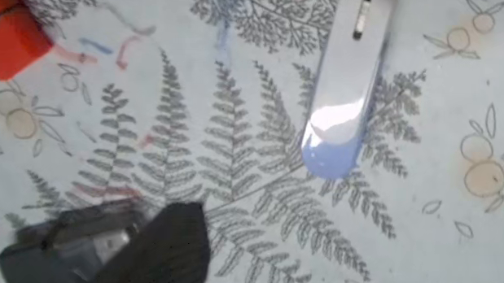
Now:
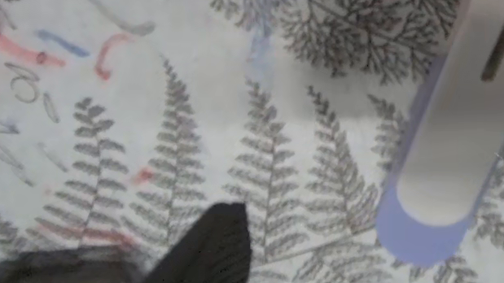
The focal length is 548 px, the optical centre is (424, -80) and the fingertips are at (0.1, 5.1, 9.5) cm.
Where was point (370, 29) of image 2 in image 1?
[291, 17]
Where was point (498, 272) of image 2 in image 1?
[392, 191]
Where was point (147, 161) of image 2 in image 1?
[150, 128]
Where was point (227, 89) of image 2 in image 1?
[202, 68]
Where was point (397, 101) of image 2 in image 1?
[311, 66]
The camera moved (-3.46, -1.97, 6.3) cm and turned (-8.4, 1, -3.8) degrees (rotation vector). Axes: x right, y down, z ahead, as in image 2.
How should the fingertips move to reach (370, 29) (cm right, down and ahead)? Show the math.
Match in image 1: (291, 17)
Lens distortion: small
Without the rotation = (291, 17) rotated by (8.4, -1, 3.8) degrees = (279, -73)
Parallax in y = -73 - 29 = -102 px
Pixels from centre = -73 - (-80) = 7 px
Depth = (focal length * move down - pixels from centre * move ahead) / parallax = (548 * (-1.97) - 7 * 6.3) / (-102) = (-1079.56 - 44.1) / (-102) = -1123.66 / (-102) = 11.0 cm
Right of the camera ≈ -1.1 cm
Down from the camera ≈ 2.0 cm
From the fingertips = (right, down, depth) - fingertips = (-1.1, 2.0, 11.0) - (0.1, 5.1, 9.5) = (-1.2, -3.1, 1.5) cm
Would closing now pinch that exact spot? no
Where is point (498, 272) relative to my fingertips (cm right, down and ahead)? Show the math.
Match in image 1: (392, 191)
Lens distortion: small
Without the rotation = (392, 191) rotated by (8.4, -1, 3.8) degrees = (370, 95)
Parallax in y = 95 - 272 = -177 px
Pixels from centre = 95 - (-80) = 175 px
Depth = (focal length * move down - pixels from centre * move ahead) / parallax = (548 * (-1.97) - 175 * 6.3) / (-177) = (-1079.56 - 1102.5) / (-177) = -2182.06 / (-177) = 12.3 cm
Right of the camera ≈ 1.7 cm
Down from the camera ≈ 7.4 cm
From the fingertips = (right, down, depth) - fingertips = (1.7, 7.4, 12.3) - (0.1, 5.1, 9.5) = (1.6, 2.3, 2.8) cm
Would closing now pinch that exact spot? no
